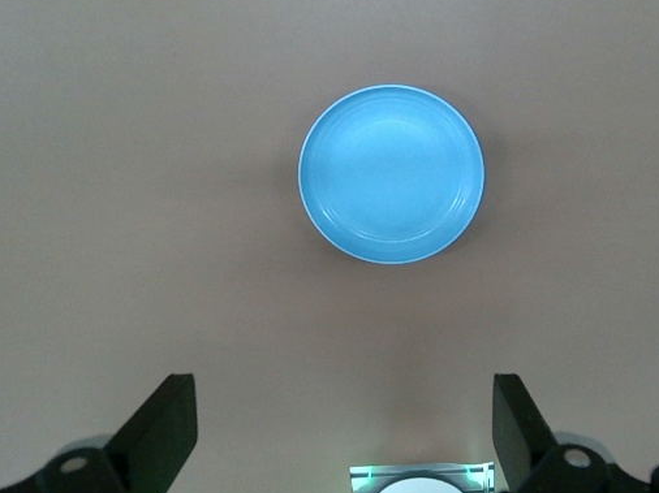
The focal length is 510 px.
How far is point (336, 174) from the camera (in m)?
0.555
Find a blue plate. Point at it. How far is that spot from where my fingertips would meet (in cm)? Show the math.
Where the fingertips would meet: pixel (346, 384), depth ≈ 16.4 cm
Blue plate: pixel (392, 161), depth ≈ 55.0 cm
Forward = object depth − fingertip depth = 55.0 − 16.4 = 38.6 cm
Right of the fingertips ≈ 2.6 cm
Down from the fingertips ≈ -9.7 cm
Straight-line distance = √(forward² + right² + down²) = √(38.6² + 2.6² + (-9.7)²) = 39.9 cm
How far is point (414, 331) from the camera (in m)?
0.615
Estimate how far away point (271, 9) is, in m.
0.515
